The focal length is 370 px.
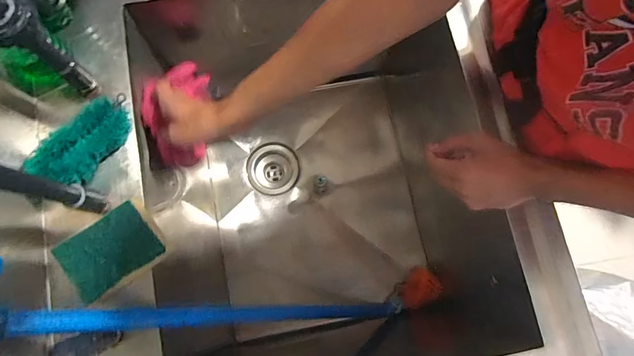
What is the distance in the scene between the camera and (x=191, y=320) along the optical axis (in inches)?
16.42

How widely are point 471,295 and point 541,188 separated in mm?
360

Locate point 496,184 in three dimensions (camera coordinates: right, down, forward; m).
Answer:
(0.201, 0.008, 0.411)

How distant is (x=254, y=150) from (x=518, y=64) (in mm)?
545

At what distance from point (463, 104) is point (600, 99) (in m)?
0.461

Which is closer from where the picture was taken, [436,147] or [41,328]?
[41,328]

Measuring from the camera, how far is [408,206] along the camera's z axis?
0.936 metres

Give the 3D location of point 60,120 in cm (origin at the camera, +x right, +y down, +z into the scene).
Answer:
(-33.6, -7.5, 48.0)

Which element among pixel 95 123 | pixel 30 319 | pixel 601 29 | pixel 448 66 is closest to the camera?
pixel 601 29

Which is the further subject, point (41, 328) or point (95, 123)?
point (95, 123)

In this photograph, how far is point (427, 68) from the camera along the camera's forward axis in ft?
2.433

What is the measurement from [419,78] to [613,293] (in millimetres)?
488

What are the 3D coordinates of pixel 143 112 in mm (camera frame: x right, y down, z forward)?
(-221, -83, 466)

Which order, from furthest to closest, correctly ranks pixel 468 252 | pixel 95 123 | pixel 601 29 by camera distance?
pixel 468 252, pixel 95 123, pixel 601 29

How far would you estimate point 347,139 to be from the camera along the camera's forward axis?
84.5cm

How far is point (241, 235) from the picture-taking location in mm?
777

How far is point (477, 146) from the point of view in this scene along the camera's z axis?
422 mm

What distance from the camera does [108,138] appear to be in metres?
0.422

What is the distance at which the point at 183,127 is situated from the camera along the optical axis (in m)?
0.411

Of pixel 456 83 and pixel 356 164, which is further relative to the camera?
pixel 356 164

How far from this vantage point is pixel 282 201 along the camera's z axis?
78.7 centimetres

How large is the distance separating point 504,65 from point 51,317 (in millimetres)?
527

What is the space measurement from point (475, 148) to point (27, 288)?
57.1 centimetres
